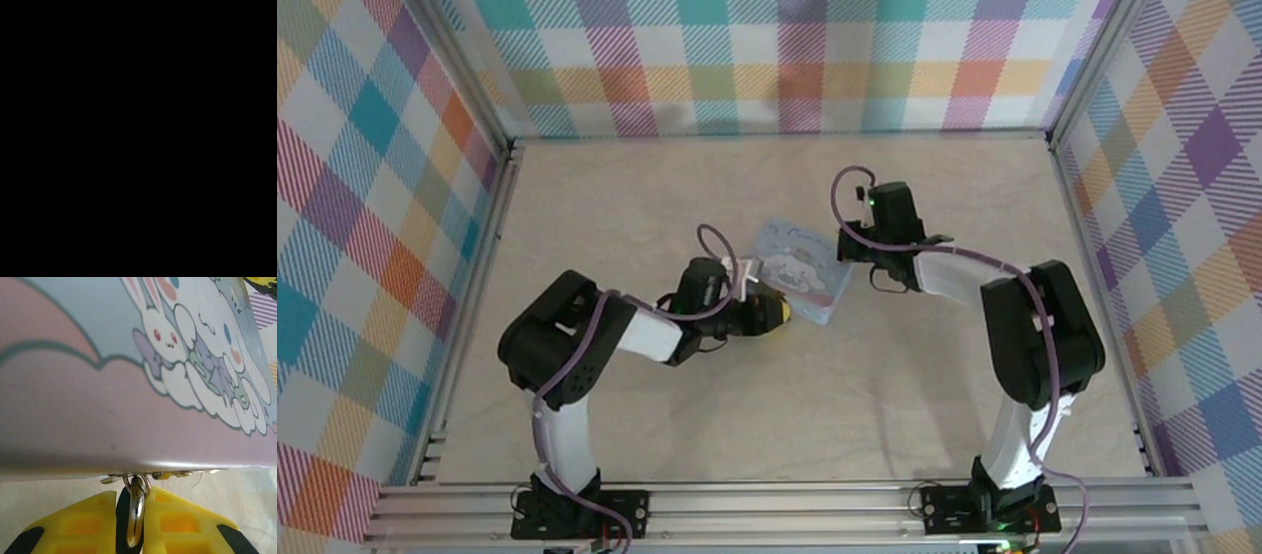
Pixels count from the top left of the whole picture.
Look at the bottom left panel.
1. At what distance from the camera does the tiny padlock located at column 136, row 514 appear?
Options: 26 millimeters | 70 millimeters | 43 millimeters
70 millimeters
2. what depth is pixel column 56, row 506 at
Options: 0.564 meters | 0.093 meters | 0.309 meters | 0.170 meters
0.093 meters
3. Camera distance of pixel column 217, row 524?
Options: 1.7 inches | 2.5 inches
2.5 inches
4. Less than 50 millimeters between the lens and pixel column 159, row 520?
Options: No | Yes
No
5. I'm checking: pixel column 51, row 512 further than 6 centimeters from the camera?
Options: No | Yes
Yes
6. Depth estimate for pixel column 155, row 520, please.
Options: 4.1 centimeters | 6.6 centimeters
6.6 centimeters
